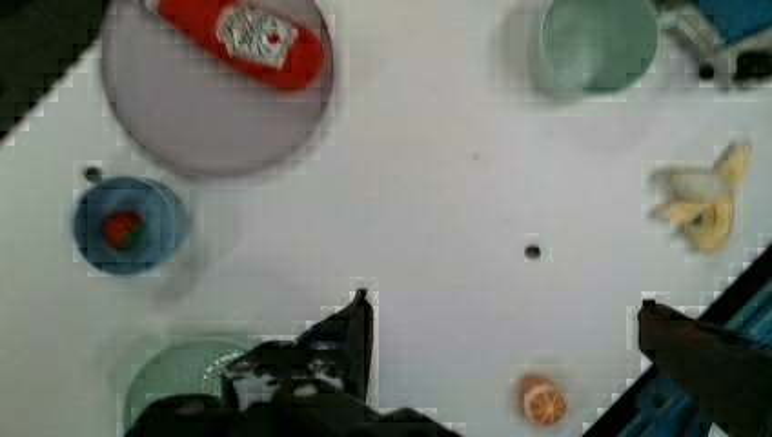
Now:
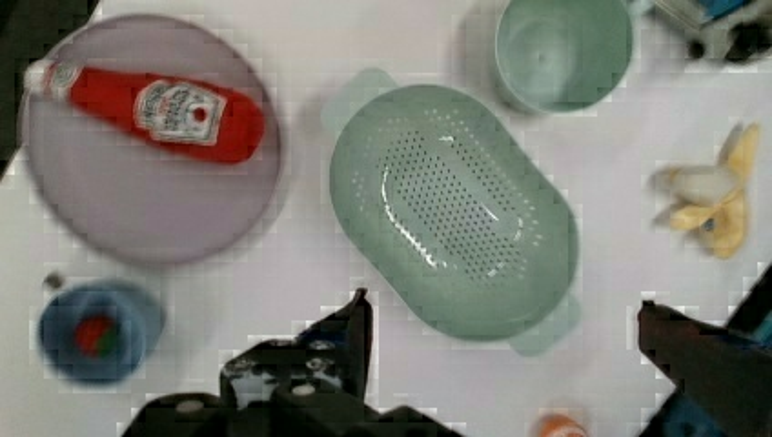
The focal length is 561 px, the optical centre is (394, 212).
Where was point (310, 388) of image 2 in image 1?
on the gripper
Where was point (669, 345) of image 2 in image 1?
on the gripper
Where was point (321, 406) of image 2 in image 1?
on the gripper
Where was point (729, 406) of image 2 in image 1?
on the gripper
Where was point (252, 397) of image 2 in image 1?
on the gripper
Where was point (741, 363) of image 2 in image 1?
on the gripper
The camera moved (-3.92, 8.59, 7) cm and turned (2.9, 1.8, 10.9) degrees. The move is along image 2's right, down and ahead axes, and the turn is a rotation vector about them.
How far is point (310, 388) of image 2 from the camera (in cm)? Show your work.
In image 1: it moves with the camera, so can't triangulate
Depth ~ 10.2 cm
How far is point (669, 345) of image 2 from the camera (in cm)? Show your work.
In image 1: it moves with the camera, so can't triangulate
Depth ~ 15.3 cm
